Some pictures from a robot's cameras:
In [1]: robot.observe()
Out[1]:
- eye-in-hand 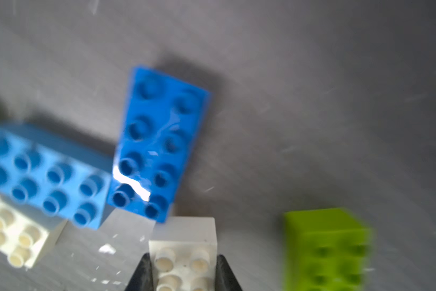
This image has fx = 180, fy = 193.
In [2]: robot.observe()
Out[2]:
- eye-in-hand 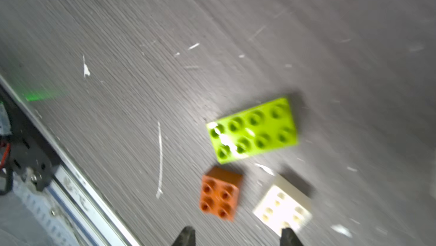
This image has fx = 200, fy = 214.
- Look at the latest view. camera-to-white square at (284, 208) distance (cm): 15
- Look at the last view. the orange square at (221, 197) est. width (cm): 3
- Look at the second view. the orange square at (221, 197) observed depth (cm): 16
